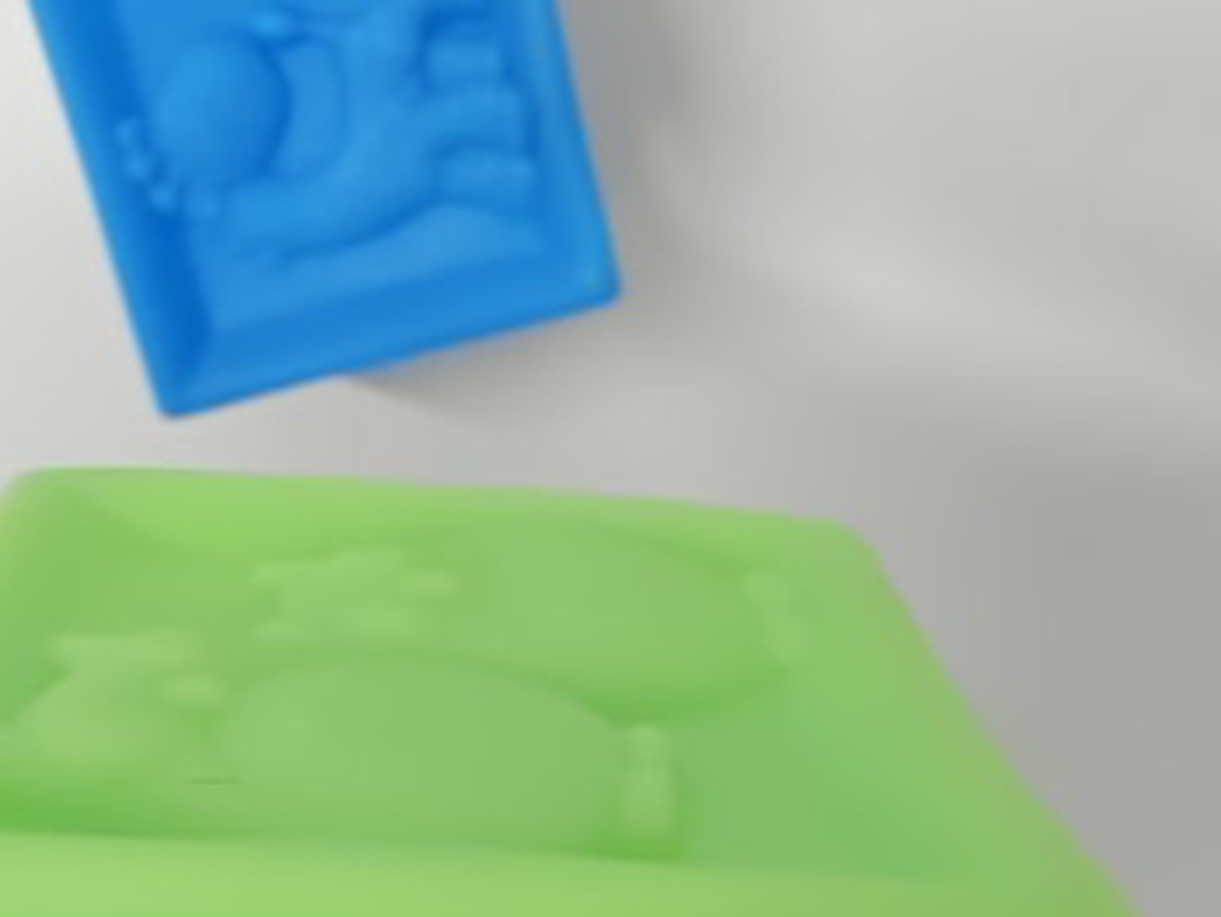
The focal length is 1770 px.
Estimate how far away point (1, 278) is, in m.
0.245
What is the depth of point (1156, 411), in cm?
25.0
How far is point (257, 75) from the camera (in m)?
0.192
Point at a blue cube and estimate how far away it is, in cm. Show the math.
Pixel: (302, 43)
Edges: (90, 178), (565, 43)
Span in the image = √((565 - 90)² + (178 - 43)²) = 494 px
Real span ≈ 5.3 cm
Depth = focal length × real span / span in the image = 1770 × 5.3 / 494 = 19.0 cm
